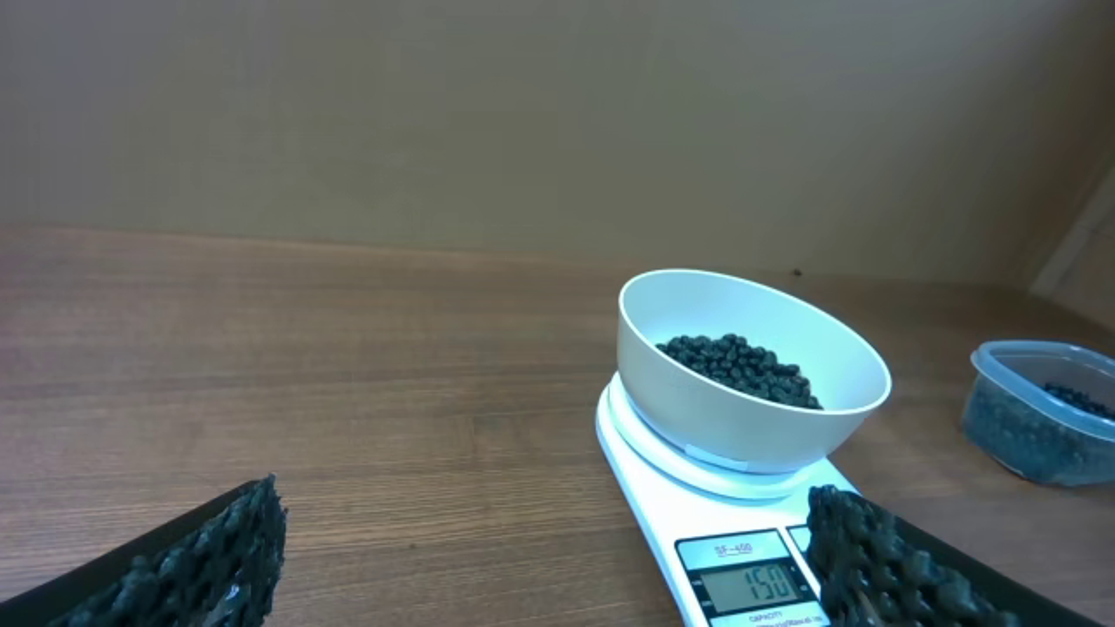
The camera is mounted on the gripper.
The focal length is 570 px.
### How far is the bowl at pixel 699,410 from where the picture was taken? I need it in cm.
~29.7 centimeters.

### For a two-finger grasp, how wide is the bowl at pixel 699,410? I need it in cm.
~13.7 centimeters.

